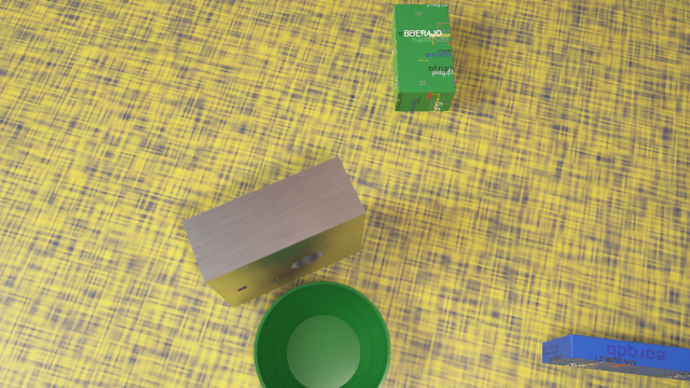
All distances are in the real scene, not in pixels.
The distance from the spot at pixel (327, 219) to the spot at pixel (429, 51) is 0.253 m.
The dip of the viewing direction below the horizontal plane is 70°.
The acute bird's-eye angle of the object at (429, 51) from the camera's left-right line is 89°.
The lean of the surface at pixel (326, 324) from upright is 90°.
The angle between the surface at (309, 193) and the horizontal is 0°.
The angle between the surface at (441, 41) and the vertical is 90°.
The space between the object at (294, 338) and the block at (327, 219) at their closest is 0.014 m.
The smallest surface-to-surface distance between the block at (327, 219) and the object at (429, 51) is 0.126 m.
